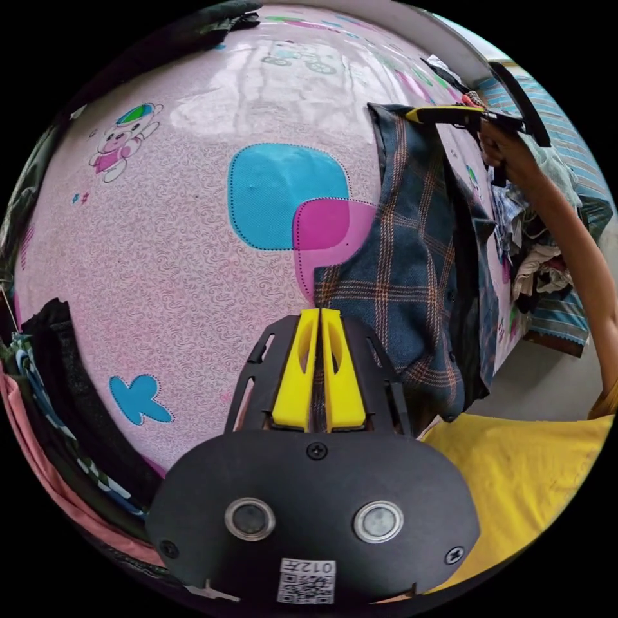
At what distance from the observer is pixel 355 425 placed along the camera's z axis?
0.060 metres

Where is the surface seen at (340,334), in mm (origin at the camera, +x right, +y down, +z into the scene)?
(17, 11, 101)

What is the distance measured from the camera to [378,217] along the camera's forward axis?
157mm

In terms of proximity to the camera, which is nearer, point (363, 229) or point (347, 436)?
point (347, 436)

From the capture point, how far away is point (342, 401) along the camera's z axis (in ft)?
0.223

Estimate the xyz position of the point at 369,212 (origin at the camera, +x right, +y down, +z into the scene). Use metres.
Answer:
(0.062, -0.106, 0.167)

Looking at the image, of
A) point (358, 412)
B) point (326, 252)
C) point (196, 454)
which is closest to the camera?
point (196, 454)

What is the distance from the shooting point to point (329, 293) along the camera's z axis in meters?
0.157

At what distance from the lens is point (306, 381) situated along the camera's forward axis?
0.251 ft

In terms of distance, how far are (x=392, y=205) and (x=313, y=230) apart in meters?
0.088

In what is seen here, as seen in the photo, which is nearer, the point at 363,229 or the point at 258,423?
the point at 258,423

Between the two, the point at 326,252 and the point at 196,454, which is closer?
the point at 196,454

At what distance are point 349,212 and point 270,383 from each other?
0.544 ft

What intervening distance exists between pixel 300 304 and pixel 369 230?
0.105m

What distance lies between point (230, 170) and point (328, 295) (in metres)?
0.143

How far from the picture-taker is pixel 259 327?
0.153 metres

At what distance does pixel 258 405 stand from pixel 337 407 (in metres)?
0.031

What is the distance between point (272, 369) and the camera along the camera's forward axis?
0.081m

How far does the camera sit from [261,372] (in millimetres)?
79

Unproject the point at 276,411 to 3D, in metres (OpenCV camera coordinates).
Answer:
(-0.013, 0.038, 0.064)

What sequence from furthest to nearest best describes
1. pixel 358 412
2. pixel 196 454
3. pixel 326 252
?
pixel 326 252
pixel 358 412
pixel 196 454

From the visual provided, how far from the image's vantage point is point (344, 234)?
0.164m
